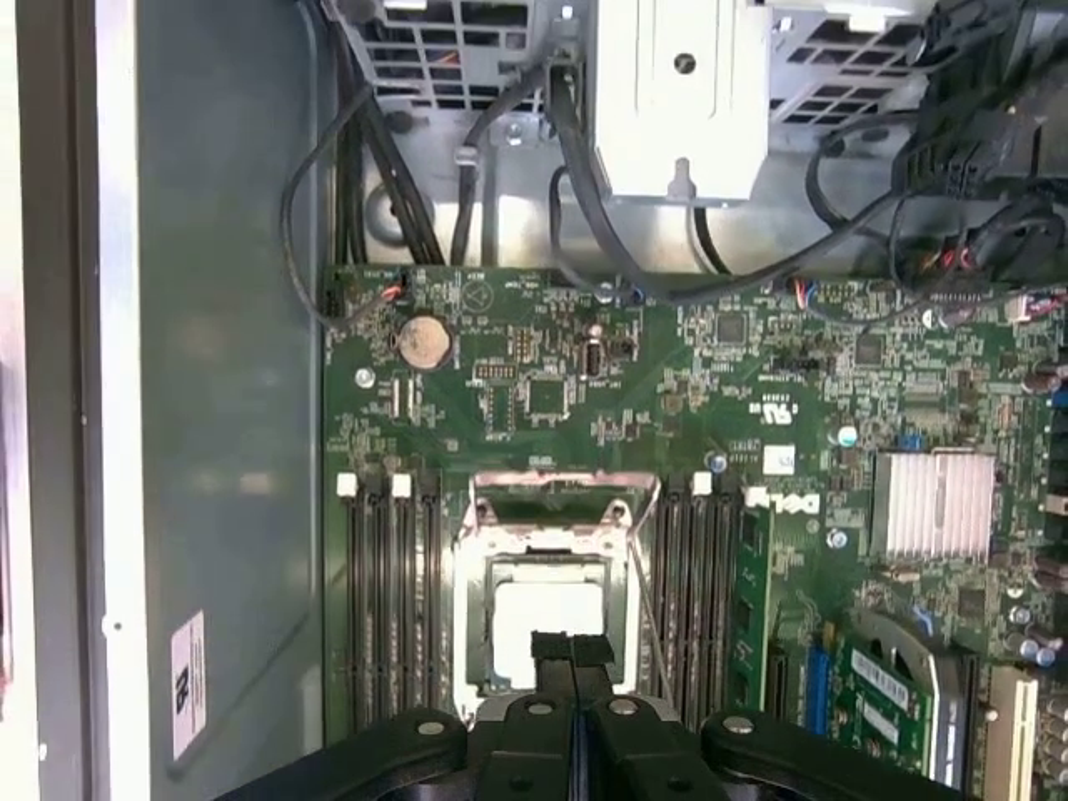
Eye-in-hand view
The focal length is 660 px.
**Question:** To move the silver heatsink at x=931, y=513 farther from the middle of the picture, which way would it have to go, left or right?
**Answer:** right

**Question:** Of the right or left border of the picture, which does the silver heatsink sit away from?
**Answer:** left

